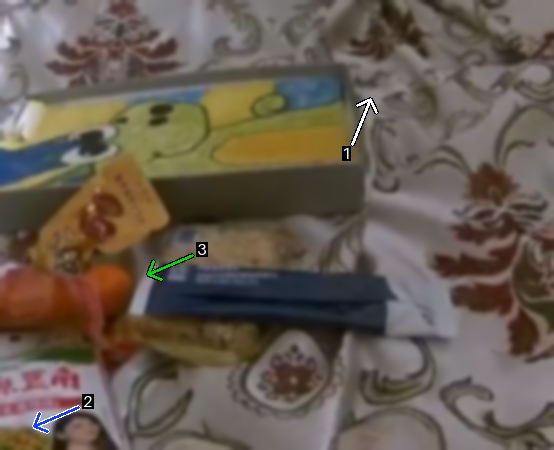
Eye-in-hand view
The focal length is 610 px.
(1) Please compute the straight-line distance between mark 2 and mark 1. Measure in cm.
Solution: My estimate is 39 cm.
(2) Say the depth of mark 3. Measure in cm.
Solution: It's about 34 cm away.
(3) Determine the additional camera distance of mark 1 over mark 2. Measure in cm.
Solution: 26 cm behind.
